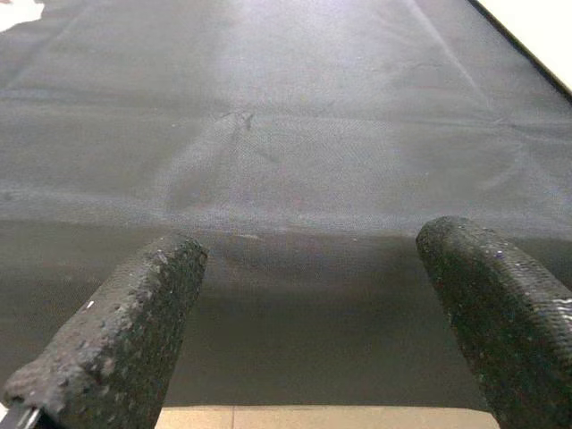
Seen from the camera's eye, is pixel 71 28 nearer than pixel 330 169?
No

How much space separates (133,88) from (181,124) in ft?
0.16

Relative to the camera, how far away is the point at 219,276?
122 mm

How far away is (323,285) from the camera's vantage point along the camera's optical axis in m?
0.12

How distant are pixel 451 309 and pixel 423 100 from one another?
14.8 cm

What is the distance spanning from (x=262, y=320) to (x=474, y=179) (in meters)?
0.11

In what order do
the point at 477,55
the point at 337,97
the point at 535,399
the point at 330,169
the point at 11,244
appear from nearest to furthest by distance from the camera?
the point at 535,399 → the point at 11,244 → the point at 330,169 → the point at 337,97 → the point at 477,55

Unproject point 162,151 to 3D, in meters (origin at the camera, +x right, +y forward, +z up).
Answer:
(-0.055, 0.158, 0.027)

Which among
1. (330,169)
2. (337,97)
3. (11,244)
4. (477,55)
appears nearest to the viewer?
(11,244)

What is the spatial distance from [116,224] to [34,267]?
0.03m

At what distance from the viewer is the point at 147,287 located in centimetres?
6.9

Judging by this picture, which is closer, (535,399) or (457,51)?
(535,399)

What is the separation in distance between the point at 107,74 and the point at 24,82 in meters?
0.04

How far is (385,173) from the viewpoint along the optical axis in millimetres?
152

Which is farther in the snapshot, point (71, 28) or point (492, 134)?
point (71, 28)

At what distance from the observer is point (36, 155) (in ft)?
0.49

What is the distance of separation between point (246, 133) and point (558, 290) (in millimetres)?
133

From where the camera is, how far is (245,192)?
5.61 inches

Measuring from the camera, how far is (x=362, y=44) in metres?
0.26

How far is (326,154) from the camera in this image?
15.9 cm

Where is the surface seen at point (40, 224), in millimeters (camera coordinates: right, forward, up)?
(-86, 124, -4)

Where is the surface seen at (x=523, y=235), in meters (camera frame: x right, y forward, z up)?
(0.086, 0.131, -0.008)

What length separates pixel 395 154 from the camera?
0.16m
